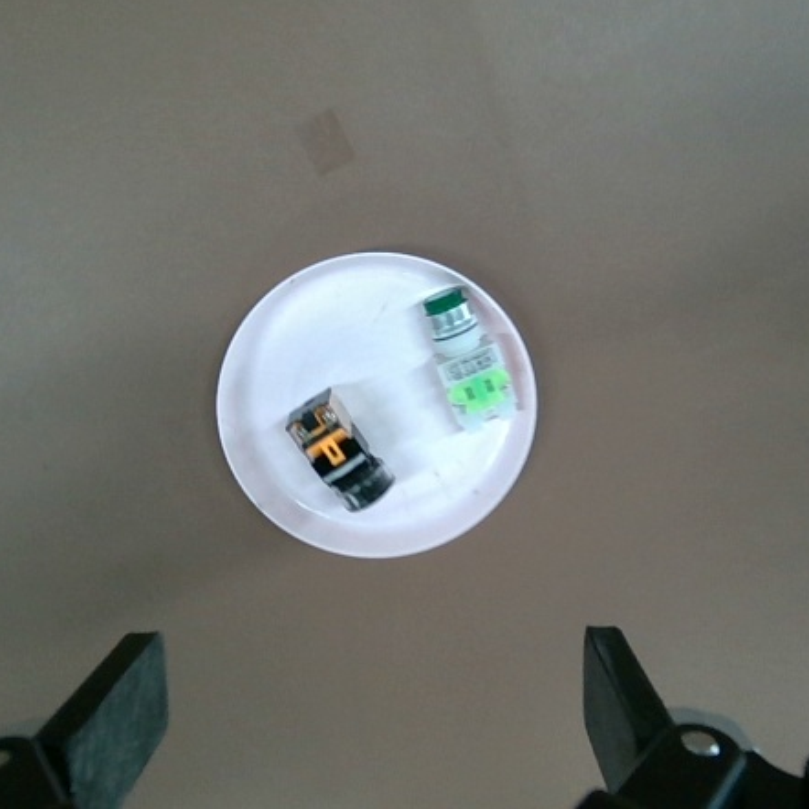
Could you work out how far sideways the hand needs to shift to line up with the white plate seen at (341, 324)? I need it in cm. Leave out the unit. Count right as positive.
Answer: -3.8
Compute the up-down displacement of the white plate from the gripper's pointing axis in the tool frame. I need it in cm. Leave out the unit. Positive means up.
Answer: 7.1
gripper pushed 60 centimetres where it points... still short of the white plate? Reply YES or NO.
Answer: NO.
